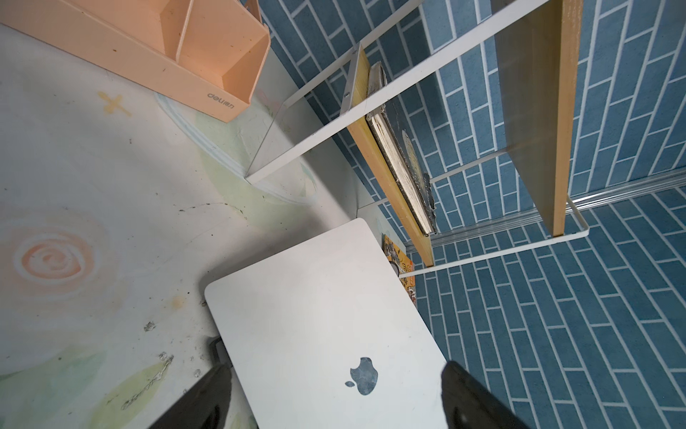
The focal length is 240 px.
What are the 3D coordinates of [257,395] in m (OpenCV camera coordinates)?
(-0.072, 0.145, 0.224)

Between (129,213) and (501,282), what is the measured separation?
0.885m

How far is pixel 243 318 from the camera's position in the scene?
23.4cm

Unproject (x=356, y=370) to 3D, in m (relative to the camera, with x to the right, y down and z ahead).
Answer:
(0.023, 0.144, 0.263)

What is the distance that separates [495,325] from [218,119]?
823mm

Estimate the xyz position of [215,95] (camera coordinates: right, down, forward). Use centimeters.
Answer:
(-13.2, -13.7, 26.4)

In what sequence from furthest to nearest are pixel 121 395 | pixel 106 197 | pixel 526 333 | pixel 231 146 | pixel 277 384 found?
pixel 526 333 > pixel 231 146 > pixel 277 384 > pixel 106 197 > pixel 121 395

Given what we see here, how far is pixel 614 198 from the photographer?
2.248ft

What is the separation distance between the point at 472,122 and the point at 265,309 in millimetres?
615

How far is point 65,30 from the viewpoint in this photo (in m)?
0.173

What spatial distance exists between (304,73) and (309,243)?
1.358 ft

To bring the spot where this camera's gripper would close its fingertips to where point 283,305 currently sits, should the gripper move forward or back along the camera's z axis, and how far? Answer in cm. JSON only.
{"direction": "forward", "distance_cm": 15.8}

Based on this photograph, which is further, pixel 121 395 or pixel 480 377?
pixel 480 377

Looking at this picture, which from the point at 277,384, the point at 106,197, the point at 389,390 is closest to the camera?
the point at 106,197

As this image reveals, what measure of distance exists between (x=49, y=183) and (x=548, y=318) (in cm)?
94.3

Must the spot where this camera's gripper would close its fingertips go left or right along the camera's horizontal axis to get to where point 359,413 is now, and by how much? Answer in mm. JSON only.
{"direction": "right", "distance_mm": 25}

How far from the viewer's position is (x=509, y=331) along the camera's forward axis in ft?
2.198

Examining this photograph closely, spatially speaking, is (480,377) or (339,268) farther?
(480,377)

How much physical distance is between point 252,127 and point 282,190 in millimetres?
97

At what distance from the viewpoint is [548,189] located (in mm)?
295

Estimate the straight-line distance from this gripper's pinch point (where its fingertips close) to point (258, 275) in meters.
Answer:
0.174

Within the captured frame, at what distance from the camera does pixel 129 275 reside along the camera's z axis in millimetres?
191

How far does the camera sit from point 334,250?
297mm

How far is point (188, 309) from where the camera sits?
0.221 m

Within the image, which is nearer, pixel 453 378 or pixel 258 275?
pixel 453 378

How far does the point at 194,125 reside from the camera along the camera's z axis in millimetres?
274

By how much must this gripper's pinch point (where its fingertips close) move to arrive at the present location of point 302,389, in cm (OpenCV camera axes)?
(-3.2, 9.8, 14.3)
